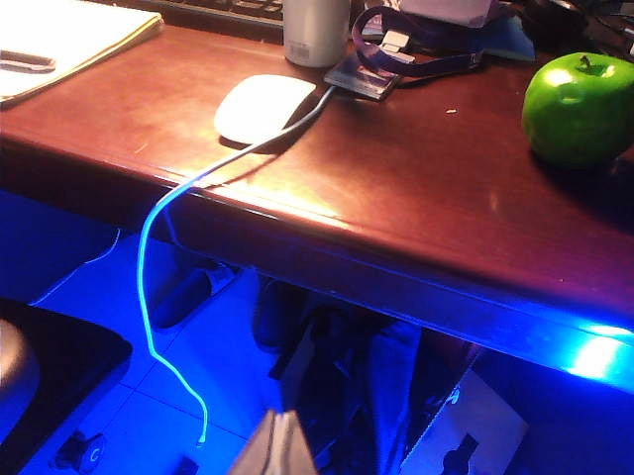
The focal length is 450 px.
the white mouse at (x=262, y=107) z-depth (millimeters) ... 368
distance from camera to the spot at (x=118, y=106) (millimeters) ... 383
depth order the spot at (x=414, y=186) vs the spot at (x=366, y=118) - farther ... spot at (x=366, y=118)
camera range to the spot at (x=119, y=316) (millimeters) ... 1055
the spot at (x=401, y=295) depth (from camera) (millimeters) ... 285
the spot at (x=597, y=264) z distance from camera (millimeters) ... 267
